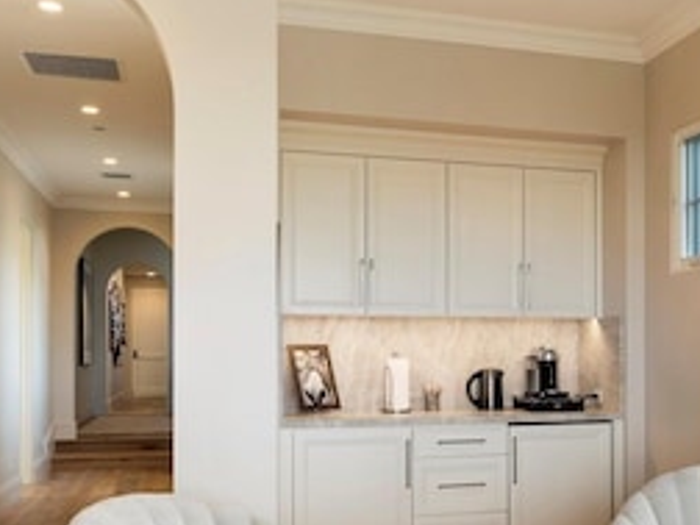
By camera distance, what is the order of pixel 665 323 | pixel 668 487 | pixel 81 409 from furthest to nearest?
pixel 81 409, pixel 665 323, pixel 668 487

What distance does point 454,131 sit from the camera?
17.7 feet

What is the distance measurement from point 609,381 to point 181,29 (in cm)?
296

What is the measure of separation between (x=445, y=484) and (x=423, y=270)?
45.9 inches

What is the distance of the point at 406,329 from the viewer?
573 centimetres

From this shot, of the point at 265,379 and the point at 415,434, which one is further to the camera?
the point at 415,434

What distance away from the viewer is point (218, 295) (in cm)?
369

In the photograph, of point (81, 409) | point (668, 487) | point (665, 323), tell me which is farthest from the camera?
point (81, 409)

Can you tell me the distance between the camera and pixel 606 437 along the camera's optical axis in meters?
5.19

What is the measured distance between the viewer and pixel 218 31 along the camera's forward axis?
382 cm

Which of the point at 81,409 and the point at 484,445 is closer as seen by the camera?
the point at 484,445

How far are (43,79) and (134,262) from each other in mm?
9590

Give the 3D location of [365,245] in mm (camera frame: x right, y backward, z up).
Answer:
(99, -5423, 80)

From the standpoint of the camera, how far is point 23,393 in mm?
9341

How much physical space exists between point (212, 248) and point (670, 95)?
8.54ft

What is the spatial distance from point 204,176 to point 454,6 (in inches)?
73.3

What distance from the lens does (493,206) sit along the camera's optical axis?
5.55m

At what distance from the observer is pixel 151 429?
42.2 feet

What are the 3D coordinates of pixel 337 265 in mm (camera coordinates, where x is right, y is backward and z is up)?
(-46, -5392, -24)

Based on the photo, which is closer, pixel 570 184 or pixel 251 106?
pixel 251 106

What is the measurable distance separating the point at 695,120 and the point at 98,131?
4858mm

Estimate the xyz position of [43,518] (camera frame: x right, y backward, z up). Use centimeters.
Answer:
(-219, -768, -189)

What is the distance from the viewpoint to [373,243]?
17.8 feet
